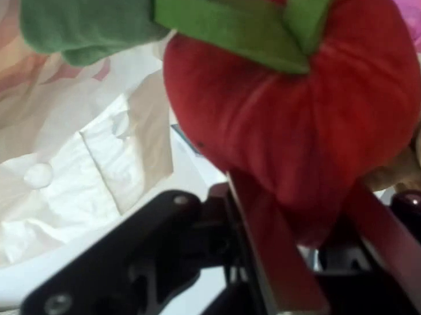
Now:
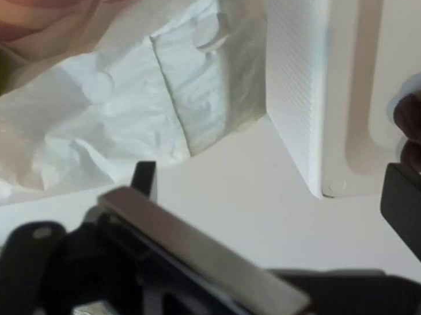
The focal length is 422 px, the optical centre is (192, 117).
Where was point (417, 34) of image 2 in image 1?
hidden
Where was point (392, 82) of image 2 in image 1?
hidden
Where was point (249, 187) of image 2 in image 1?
hidden
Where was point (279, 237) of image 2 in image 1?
hidden
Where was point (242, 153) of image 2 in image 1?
[171, 185]
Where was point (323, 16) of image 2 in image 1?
hidden
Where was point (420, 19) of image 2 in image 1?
hidden
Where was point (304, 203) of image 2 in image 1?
hidden
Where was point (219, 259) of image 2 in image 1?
on the gripper
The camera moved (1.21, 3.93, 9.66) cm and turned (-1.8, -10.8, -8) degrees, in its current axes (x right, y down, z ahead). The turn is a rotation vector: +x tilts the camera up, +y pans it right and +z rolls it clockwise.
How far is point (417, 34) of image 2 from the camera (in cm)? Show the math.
Same point in image 1: hidden, so can't triangulate
Depth by eye: about 27.8 cm
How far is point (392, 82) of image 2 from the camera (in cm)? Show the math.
Same point in image 1: hidden, so can't triangulate
Depth by eye: about 29.8 cm
